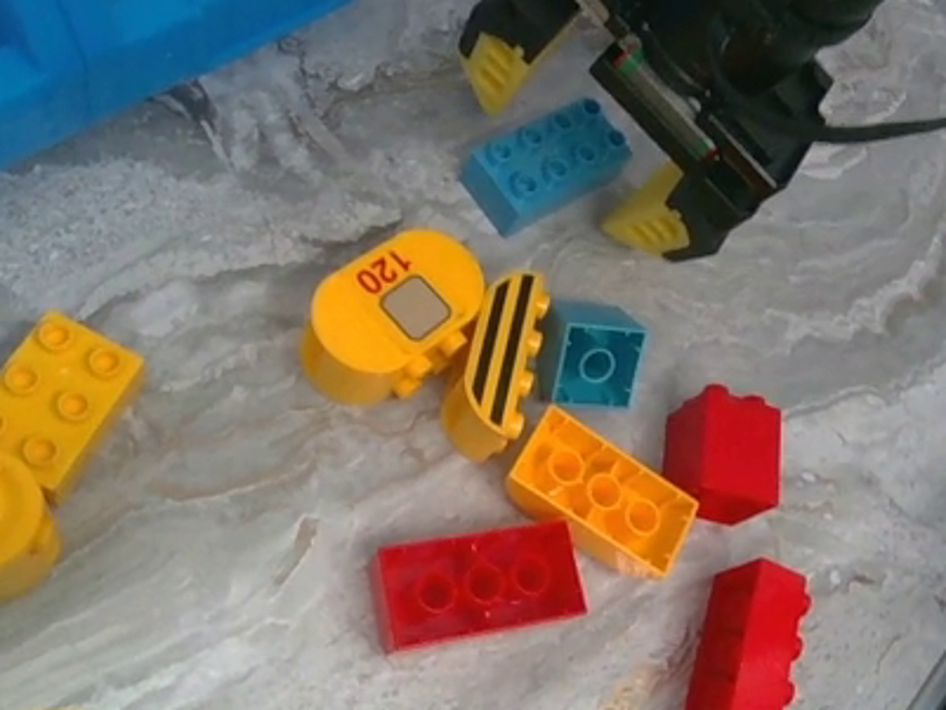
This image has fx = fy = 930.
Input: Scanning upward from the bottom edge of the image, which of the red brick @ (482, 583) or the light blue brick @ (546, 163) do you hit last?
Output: The light blue brick.
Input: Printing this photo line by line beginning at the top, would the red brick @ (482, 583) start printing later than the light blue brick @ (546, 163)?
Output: Yes.
